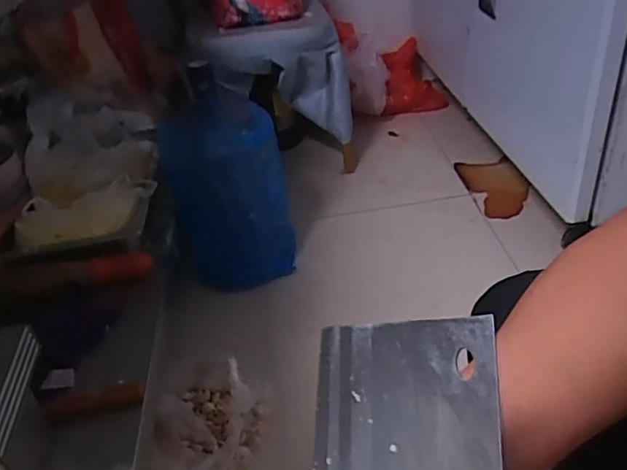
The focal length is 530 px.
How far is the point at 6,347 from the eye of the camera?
26.25 inches

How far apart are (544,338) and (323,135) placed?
1.543 m

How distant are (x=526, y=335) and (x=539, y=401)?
0.043 meters

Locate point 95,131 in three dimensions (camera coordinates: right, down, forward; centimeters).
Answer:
(-52.8, -25.0, 128.3)

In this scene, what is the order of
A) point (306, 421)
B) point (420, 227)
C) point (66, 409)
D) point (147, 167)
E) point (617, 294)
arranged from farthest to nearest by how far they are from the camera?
point (420, 227) → point (147, 167) → point (306, 421) → point (66, 409) → point (617, 294)

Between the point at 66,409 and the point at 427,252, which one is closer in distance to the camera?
the point at 66,409

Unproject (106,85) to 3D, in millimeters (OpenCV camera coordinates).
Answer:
(-564, -406, 1443)

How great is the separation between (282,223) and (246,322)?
0.820ft

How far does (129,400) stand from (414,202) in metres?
0.931

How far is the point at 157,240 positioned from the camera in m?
1.181

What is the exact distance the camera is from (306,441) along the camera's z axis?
3.127 ft

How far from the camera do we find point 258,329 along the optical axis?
108.3 cm

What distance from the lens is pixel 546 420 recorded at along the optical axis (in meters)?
0.297

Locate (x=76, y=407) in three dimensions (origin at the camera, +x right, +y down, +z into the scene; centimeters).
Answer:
(-34.4, 25.0, 76.8)

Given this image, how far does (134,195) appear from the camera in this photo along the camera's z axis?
1061mm

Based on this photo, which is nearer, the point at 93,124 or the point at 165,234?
the point at 165,234

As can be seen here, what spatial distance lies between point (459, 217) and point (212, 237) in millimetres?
647

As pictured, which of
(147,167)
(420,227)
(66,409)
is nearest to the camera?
(66,409)

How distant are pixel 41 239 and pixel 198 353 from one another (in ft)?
1.275

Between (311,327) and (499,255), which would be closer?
(311,327)

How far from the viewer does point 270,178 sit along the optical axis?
3.747 ft

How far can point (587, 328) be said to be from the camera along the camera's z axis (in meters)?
0.310

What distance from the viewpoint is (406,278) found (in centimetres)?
129.0
